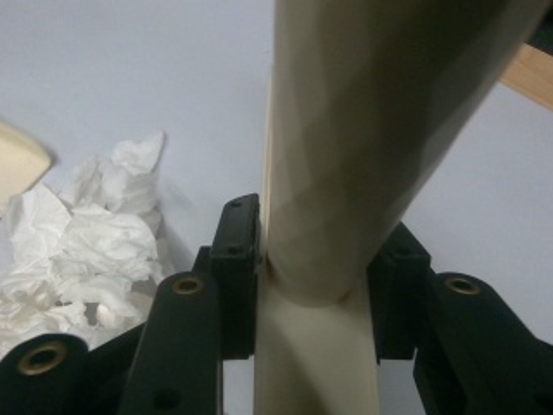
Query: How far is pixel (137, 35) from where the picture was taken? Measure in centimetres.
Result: 30.5
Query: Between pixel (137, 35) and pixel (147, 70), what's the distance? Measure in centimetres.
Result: 4.8
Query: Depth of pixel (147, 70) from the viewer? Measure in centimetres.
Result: 28.2
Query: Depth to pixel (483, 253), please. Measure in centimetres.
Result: 20.4
